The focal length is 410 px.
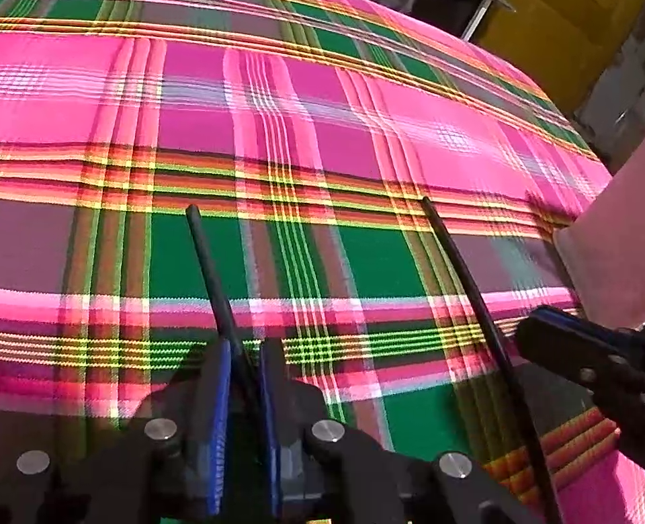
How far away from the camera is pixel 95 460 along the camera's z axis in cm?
6.6

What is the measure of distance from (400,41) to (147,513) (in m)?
0.426

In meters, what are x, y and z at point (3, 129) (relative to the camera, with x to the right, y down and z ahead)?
(-0.133, -0.056, 0.130)

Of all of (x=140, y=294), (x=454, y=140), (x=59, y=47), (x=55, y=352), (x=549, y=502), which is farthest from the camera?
(x=454, y=140)

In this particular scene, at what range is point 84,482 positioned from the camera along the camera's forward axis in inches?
2.40

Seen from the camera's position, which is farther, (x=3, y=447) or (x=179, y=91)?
(x=179, y=91)

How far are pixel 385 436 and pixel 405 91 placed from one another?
0.243m

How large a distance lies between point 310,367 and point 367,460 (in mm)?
66

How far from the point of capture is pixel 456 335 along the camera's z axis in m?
0.174

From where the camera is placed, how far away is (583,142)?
0.480 m

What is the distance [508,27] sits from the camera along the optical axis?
1256mm

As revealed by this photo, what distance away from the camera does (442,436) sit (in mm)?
144

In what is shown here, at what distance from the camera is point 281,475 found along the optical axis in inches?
2.79

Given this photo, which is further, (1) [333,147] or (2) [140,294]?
(1) [333,147]

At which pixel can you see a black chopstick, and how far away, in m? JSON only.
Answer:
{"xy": [211, 273], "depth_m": 0.140}

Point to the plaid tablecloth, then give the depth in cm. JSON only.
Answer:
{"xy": [91, 121], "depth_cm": 15.3}

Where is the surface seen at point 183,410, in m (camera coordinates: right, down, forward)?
(-0.031, 0.034, 0.086)

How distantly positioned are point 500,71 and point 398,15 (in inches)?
6.51

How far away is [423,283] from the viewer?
0.598 feet
